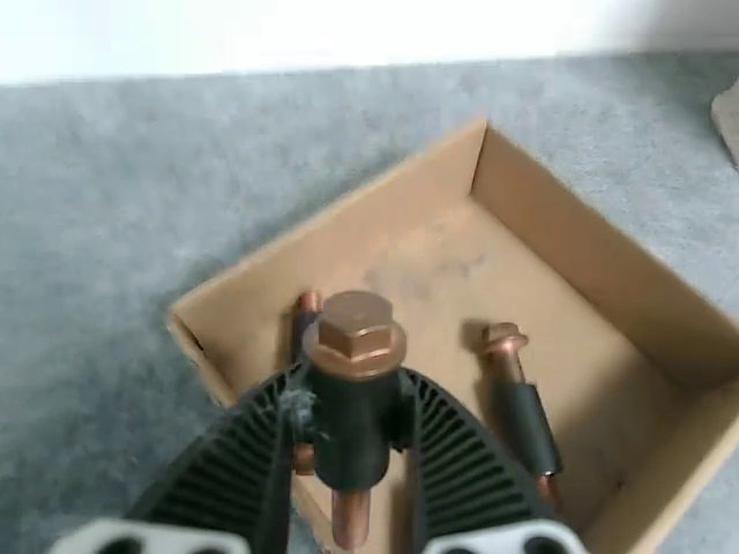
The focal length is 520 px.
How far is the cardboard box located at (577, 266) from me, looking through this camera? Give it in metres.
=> 0.237m
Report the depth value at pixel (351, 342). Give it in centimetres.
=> 10.1cm
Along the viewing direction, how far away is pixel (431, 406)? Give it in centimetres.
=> 10.7cm
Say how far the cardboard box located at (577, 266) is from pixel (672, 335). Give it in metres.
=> 0.048m
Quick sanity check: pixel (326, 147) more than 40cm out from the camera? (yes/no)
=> no
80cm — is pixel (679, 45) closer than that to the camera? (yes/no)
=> yes
